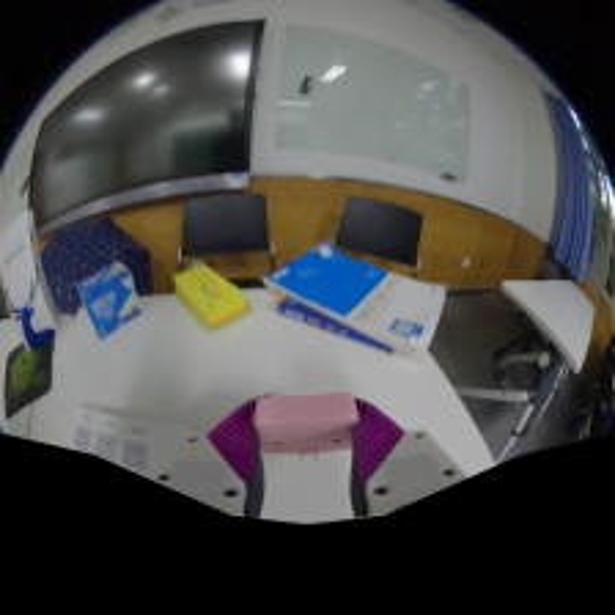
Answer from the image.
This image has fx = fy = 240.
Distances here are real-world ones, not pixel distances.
distance from pixel (275, 352) to pixel (459, 160): 6.4ft
distance from pixel (297, 196) to pixel (113, 284): 3.9ft
distance from pixel (259, 212) to pixel (454, 385): 4.9ft
lens-to-pixel (459, 160) distance: 4.2ft
pixel (454, 385) depth value: 4.0ft
